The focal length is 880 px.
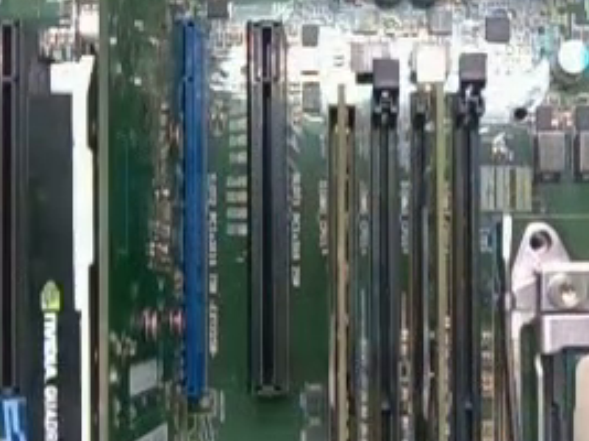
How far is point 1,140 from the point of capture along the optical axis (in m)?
0.22

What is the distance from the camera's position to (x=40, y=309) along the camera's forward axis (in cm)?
15.2

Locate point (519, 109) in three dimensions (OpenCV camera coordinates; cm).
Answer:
(5.7, -2.8, 21.9)

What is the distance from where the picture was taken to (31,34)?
0.740 ft

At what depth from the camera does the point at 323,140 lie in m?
0.22

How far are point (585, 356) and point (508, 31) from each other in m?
0.08

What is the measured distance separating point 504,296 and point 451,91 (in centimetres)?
5.3

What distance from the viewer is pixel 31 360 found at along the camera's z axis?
15.2 cm

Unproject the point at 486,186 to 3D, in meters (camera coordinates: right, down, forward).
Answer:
(0.049, -0.009, 0.218)

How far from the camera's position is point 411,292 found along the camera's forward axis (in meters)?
0.21

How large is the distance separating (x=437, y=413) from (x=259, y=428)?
0.146 ft

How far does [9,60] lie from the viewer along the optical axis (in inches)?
8.73

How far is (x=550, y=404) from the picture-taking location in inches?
8.18

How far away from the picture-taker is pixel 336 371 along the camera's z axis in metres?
0.20

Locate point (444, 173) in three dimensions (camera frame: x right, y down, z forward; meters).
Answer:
(0.038, -0.012, 0.217)

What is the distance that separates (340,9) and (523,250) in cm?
7.6

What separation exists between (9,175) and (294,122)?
7.0 cm

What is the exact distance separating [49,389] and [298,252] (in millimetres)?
83
